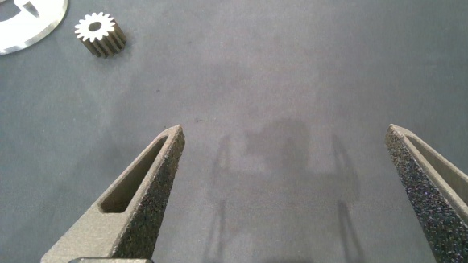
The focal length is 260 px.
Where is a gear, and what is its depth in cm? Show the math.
Position in the image: (101, 37)
Endpoints: (87, 48), (115, 21)
Span in the image = sqrt((115 - 87)^2 + (48 - 21)^2) = 39 px
Actual span: about 4.2 cm
Depth = focal length * actual span / span in the image = 260 * 4.2 / 39 = 28.0 cm
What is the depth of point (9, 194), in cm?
23.5
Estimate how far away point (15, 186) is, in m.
0.237
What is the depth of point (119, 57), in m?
0.291
